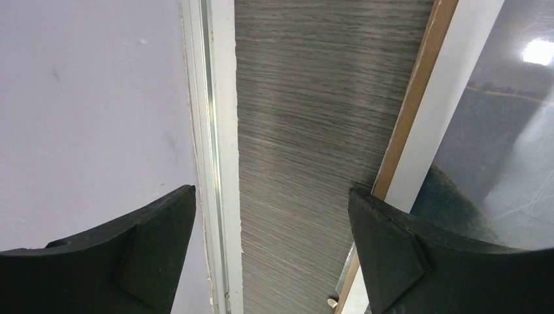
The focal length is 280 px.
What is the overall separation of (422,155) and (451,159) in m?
0.016

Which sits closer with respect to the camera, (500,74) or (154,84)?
(500,74)

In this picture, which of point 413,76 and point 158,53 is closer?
point 413,76

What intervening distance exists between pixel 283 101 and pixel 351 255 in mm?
99

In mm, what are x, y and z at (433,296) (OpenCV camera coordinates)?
(39, 35, 70)

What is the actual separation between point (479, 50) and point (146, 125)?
217 millimetres

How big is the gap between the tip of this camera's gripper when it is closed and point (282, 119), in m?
0.040

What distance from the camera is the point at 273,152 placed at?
0.552ft

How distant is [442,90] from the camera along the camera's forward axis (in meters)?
0.100

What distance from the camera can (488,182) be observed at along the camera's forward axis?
115 mm

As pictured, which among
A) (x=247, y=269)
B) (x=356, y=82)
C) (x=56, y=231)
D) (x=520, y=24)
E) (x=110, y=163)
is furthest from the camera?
(x=247, y=269)

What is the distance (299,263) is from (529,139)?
0.479 feet

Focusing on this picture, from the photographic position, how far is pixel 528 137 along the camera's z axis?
102mm

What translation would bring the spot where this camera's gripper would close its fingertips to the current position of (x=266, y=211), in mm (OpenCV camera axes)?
(-4, 18, 43)

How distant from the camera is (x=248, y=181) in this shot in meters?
0.190

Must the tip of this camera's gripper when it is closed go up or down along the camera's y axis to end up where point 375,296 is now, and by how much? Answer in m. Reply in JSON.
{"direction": "down", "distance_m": 0.036}

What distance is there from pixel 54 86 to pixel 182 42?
0.096m

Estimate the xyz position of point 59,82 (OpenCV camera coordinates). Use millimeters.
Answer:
(-128, -45, 165)

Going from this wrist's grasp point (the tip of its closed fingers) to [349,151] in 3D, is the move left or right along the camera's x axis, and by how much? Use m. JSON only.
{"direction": "right", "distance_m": 0.039}

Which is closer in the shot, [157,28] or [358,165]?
[358,165]

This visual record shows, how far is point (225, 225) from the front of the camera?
0.834ft

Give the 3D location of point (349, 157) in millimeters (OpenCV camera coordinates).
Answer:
(37, -1, 143)

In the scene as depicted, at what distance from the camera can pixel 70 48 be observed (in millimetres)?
163

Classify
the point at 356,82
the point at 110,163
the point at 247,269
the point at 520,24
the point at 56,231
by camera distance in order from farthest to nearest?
the point at 247,269, the point at 110,163, the point at 56,231, the point at 356,82, the point at 520,24

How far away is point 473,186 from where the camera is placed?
11.8 cm

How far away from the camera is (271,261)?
21.2cm

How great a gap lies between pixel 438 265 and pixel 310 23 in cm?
10.7
